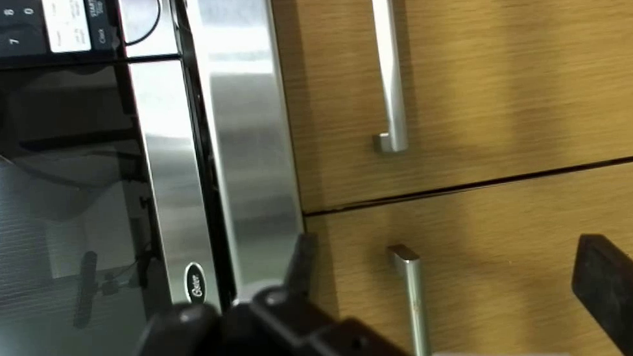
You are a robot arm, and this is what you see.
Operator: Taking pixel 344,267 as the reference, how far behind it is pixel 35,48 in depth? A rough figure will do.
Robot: 14 cm
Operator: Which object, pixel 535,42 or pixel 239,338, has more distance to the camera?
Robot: pixel 535,42
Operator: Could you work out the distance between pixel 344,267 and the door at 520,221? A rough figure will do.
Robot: 12 cm
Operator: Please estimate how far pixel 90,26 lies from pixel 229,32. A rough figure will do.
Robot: 25 cm
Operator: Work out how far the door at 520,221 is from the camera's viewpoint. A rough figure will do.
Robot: 29 cm
